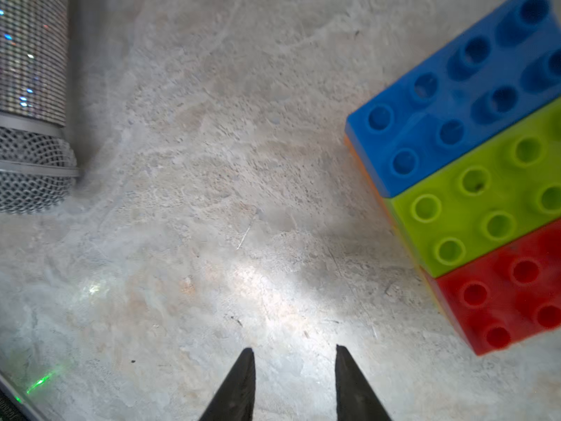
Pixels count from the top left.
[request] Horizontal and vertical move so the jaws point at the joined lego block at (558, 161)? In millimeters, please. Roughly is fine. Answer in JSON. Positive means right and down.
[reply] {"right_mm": 80, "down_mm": -71}
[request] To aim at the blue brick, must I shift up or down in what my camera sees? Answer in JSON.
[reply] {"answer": "up"}
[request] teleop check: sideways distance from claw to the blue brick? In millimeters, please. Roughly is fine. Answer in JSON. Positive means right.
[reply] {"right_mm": 65}
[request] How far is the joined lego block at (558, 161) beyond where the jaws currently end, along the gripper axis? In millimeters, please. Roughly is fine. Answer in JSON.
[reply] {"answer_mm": 10}
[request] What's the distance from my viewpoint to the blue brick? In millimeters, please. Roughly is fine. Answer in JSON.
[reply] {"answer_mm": 72}
